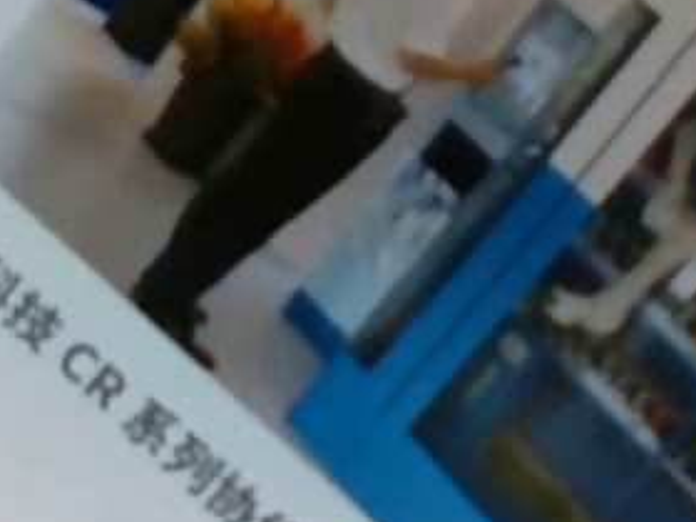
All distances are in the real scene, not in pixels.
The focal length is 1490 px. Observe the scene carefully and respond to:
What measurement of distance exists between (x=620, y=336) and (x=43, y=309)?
54mm

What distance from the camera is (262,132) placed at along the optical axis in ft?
0.45

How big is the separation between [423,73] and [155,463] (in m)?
0.04

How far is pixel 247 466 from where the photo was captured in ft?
0.45

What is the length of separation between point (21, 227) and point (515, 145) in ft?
0.15

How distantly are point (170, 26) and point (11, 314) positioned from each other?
0.03m

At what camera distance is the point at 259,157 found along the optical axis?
13.8 cm

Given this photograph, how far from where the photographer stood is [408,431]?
13.3 centimetres

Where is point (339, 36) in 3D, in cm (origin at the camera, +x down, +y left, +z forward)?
(-2.0, 0.1, 13.7)

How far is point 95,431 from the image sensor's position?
0.458 feet

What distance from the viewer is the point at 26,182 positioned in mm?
143

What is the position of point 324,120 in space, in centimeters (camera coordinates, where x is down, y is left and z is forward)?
(-1.3, 0.2, 13.7)

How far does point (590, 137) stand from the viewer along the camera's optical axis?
0.433ft

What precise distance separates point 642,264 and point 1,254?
0.196ft

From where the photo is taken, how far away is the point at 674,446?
128 mm

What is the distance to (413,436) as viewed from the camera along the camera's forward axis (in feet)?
0.44

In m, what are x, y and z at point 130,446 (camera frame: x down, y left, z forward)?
(0.017, 0.020, 0.139)

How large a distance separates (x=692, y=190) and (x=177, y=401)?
0.164 feet
